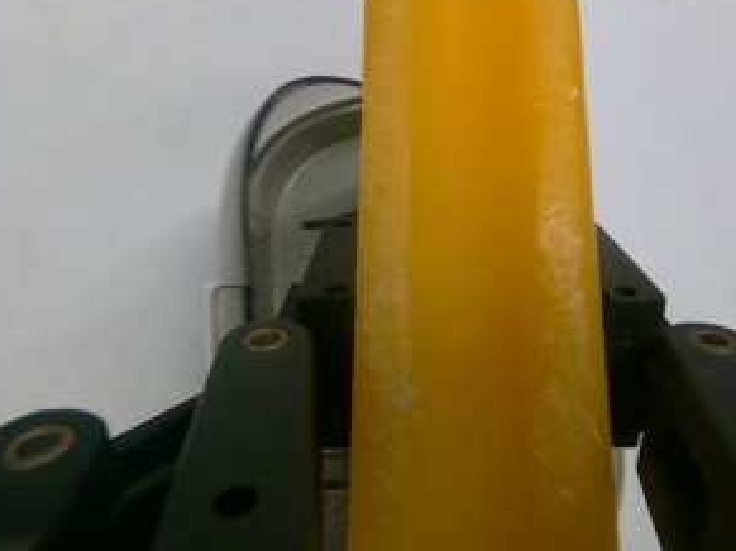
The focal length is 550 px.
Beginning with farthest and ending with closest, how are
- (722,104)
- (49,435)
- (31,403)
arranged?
(722,104) > (31,403) > (49,435)

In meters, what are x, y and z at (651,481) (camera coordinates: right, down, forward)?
(0.041, 0.030, 0.076)

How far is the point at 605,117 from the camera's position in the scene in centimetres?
19.5

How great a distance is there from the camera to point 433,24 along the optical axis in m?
0.08

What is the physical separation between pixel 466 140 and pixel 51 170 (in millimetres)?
139

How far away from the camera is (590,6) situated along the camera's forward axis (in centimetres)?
20.5

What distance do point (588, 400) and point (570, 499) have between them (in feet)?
0.04

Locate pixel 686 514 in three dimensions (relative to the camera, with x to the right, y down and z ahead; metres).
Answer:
(0.041, 0.031, 0.067)

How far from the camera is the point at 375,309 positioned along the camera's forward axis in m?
0.07

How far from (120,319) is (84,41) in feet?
0.29

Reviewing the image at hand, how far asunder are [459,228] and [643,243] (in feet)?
0.46

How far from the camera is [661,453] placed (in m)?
0.07

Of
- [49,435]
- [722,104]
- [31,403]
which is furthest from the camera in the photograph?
[722,104]

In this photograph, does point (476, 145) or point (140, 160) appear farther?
point (140, 160)

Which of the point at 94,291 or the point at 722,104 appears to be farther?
the point at 722,104

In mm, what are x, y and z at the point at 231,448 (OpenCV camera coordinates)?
(-14, 18, 60)

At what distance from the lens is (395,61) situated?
0.261ft

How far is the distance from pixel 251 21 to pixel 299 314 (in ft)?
0.45

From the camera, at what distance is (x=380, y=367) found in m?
0.07

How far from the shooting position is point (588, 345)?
70mm

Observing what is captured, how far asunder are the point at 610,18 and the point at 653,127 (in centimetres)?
4.8

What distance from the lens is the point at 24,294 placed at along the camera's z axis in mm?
159
